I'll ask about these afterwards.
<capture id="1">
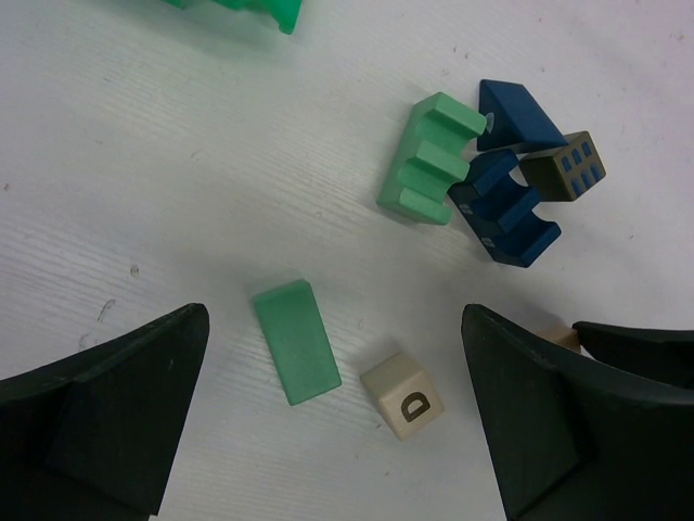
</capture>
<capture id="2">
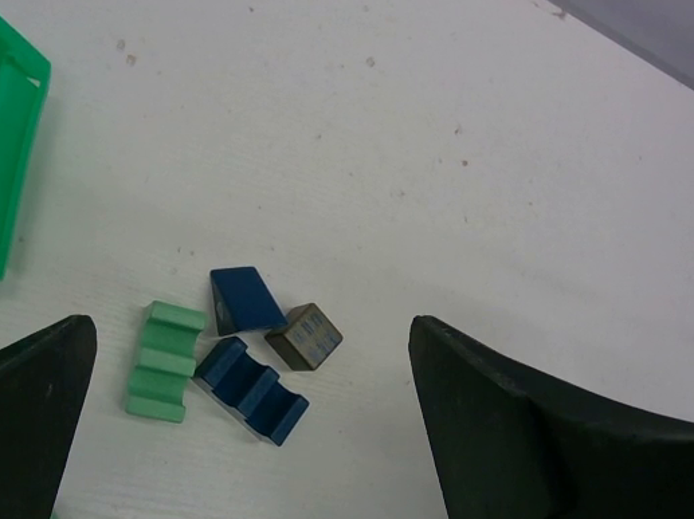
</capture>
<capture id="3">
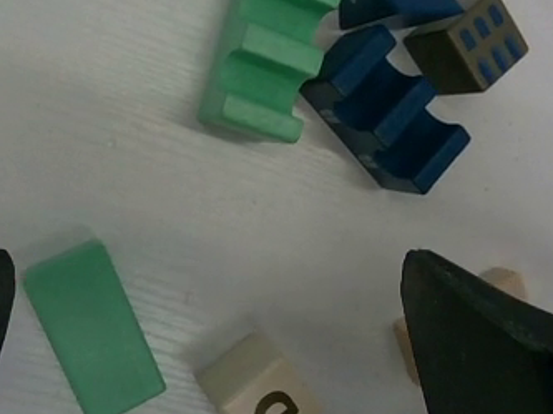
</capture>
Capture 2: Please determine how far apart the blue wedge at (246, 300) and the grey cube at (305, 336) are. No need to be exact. roughly 4 centimeters
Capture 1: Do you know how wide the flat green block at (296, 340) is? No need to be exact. roughly 3 centimeters
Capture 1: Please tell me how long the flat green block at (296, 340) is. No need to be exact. It's 6 centimeters long.
